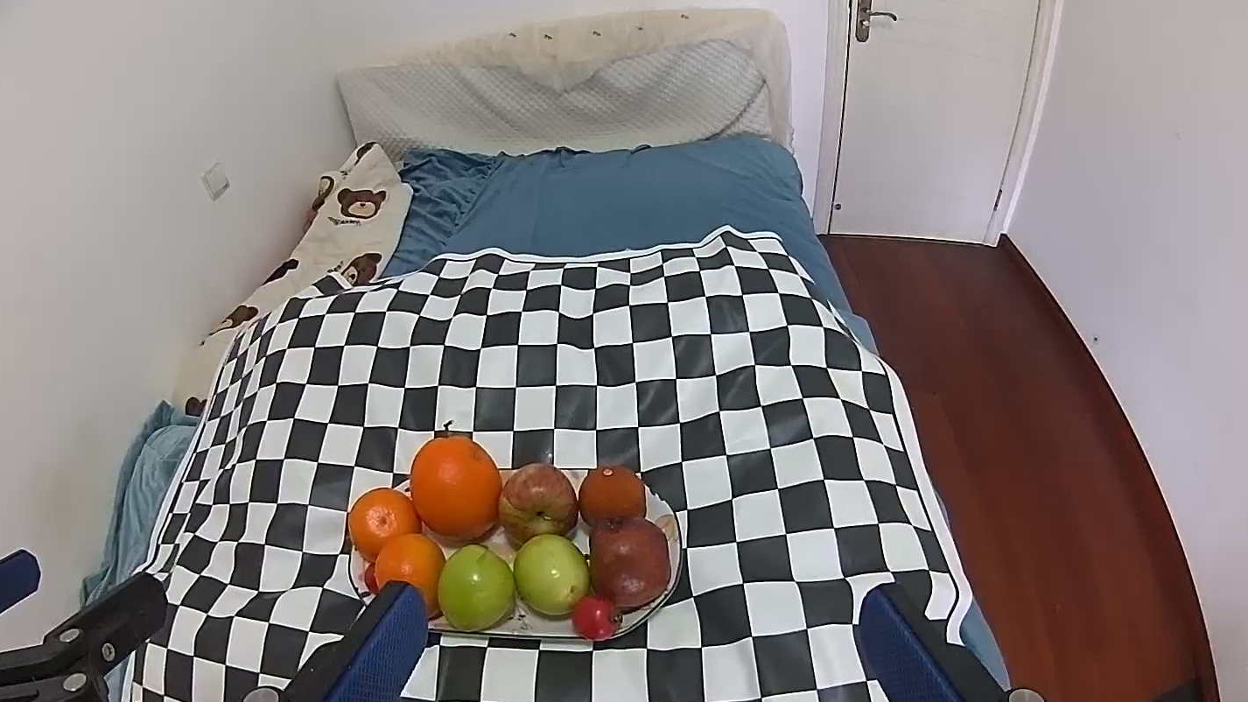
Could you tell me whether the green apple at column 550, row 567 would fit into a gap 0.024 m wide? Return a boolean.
False

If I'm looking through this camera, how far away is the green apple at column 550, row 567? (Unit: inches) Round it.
15 in

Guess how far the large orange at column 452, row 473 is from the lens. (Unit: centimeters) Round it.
41 cm

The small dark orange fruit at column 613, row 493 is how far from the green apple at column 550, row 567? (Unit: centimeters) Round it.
8 cm

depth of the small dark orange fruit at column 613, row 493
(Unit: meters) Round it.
0.41 m

